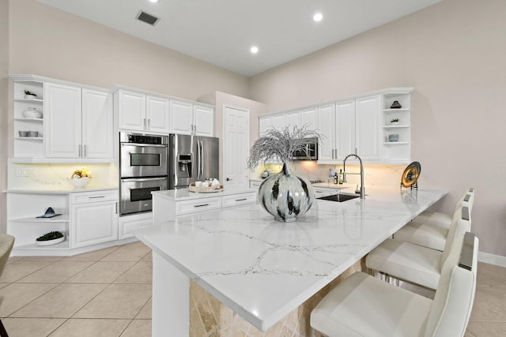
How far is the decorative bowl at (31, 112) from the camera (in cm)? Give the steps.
Opposite edges: (22, 112), (41, 114)
Physical span ≈ 26.3 cm
Span in pixels = sqrt((41 - 22)^2 + (114 - 112)^2) = 19 px
Focal length ≈ 230 px
Depth = focal length * physical span / span in pixels = 230 * 26.3 / 19 = 318.4 cm
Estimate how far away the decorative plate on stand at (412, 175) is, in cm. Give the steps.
Opposite edges: (414, 161), (408, 188)
Physical span ≈ 35.2 cm
Span in pixels = sqrt((414 - 408)^2 + (188 - 161)^2) = 28 px
Depth = focal length * physical span / span in pixels = 230 * 35.2 / 28 = 289.1 cm
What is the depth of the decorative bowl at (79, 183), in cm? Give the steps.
Opposite edges: (68, 181), (91, 179)
Physical span ≈ 33.7 cm
Span in pixels = sqrt((91 - 68)^2 + (181 - 179)^2) = 23 px
Depth = focal length * physical span / span in pixels = 230 * 33.7 / 23 = 337.0 cm
